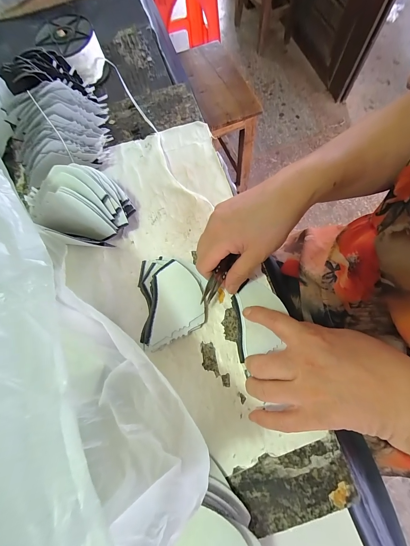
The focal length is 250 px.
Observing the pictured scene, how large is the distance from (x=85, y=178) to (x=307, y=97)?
1552 millimetres

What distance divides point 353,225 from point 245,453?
321mm

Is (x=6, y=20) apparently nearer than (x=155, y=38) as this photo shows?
No

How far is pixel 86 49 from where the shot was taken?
394 mm

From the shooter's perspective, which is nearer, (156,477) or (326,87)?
(156,477)

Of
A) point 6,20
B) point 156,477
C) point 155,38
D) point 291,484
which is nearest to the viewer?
point 156,477

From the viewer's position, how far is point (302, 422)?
0.663ft

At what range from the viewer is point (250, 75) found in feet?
4.88

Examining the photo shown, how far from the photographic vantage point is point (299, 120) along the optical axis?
1350mm

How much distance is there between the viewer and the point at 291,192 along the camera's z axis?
0.23 m

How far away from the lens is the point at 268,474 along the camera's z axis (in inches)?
9.17

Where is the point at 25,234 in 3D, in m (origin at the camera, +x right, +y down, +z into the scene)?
(-0.132, -0.028, 0.183)

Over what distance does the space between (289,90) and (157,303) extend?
1.64m

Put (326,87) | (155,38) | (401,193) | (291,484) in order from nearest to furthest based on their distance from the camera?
(291,484) → (401,193) → (155,38) → (326,87)

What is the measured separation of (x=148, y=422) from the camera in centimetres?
17.6

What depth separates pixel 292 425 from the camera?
208mm

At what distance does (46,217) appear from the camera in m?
0.30

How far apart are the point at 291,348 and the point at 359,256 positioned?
0.19 metres

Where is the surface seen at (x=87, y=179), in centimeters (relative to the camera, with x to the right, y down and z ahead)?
(-13.8, -11.0, 29.2)

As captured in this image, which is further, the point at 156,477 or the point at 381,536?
the point at 381,536

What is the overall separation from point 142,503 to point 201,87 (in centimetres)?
92.1

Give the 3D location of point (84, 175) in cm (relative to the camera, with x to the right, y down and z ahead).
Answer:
(-14.1, -11.4, 29.3)

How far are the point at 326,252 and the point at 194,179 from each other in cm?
24.9
